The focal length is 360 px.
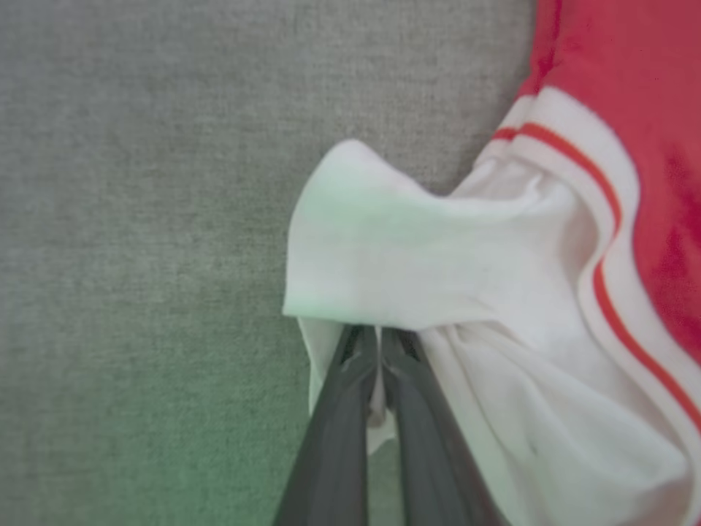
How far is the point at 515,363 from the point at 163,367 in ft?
0.292

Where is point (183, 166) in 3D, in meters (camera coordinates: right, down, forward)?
(-0.041, -0.024, 0.091)

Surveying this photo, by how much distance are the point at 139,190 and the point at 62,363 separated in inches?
1.91

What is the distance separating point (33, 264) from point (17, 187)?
0.020m

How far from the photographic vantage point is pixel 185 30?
0.296ft

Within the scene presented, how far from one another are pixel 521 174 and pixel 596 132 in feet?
0.077

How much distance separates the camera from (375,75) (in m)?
0.091

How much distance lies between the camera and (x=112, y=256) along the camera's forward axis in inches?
3.66

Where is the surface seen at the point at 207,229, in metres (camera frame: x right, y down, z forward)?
(-0.036, -0.008, 0.092)

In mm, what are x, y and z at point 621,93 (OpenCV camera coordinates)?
(73, -46, 88)

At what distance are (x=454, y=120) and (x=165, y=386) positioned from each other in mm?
102

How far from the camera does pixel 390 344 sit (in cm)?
8.1

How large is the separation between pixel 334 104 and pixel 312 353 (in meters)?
0.063

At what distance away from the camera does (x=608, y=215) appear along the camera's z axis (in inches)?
3.48

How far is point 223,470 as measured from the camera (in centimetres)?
9.7

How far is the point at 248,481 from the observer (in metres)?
0.097

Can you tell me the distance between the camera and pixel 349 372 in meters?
0.073

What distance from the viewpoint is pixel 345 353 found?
7.9 cm
